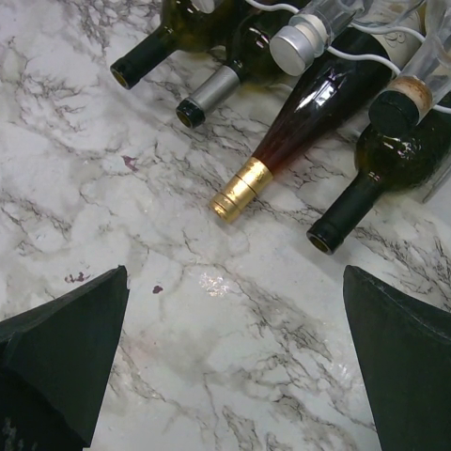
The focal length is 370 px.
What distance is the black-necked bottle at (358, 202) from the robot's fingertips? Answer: 19.6 cm
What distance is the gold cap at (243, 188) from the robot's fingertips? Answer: 20.3 cm
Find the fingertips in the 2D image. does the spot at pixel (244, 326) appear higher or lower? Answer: lower
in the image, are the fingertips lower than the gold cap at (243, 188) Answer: yes
